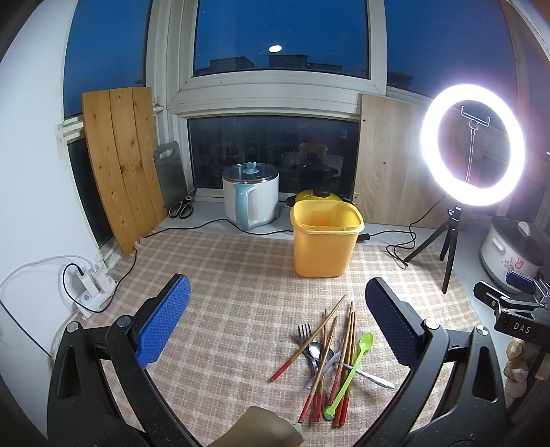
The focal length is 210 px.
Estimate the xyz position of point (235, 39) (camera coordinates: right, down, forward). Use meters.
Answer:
(-0.131, -0.584, 0.505)

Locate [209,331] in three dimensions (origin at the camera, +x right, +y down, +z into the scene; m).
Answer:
(-0.118, 0.204, 0.329)

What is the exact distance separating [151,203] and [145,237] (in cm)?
11.0

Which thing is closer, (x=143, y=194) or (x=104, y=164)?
(x=104, y=164)

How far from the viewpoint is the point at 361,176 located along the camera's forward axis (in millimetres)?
612

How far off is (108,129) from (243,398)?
0.624 metres

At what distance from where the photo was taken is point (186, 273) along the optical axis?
0.452m

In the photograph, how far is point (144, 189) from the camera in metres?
0.552

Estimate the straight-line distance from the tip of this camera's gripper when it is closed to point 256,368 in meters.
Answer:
0.252

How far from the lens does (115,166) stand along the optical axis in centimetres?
41.9

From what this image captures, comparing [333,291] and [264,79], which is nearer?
[333,291]

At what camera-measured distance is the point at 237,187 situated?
0.545 metres

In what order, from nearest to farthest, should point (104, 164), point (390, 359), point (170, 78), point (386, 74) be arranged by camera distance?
point (390, 359), point (104, 164), point (386, 74), point (170, 78)

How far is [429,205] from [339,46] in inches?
24.26

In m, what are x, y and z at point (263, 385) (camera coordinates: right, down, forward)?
(-0.018, 0.255, 0.247)

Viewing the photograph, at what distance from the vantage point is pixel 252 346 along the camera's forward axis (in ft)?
1.016

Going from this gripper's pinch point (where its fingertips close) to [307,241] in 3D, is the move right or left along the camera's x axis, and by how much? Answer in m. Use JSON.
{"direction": "right", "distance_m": 0.060}

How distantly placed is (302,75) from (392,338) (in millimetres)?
665

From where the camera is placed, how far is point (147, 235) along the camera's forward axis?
1.874ft

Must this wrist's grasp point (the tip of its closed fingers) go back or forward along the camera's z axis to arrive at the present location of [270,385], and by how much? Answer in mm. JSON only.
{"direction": "forward", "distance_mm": 118}

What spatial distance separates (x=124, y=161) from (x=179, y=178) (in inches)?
11.59

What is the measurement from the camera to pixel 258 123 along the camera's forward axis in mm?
680

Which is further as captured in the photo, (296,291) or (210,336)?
(296,291)

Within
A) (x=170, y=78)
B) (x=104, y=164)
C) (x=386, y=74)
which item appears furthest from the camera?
(x=170, y=78)

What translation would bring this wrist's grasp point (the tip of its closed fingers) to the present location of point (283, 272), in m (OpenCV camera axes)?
(0.018, 0.089, 0.342)

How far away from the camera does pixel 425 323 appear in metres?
0.061

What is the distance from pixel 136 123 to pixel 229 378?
0.650m
